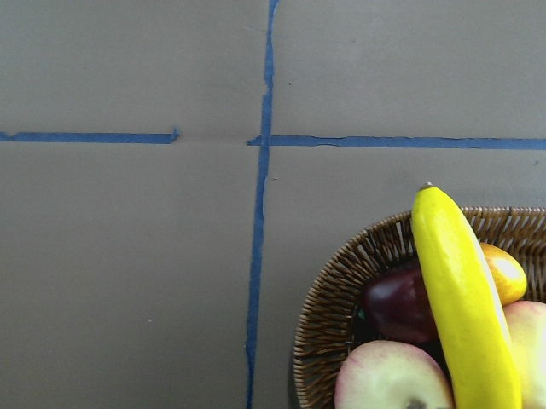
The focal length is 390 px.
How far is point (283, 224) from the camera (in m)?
0.363
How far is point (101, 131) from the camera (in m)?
0.395
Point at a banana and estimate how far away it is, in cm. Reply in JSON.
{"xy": [459, 285], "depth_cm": 24.7}
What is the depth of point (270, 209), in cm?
36.6
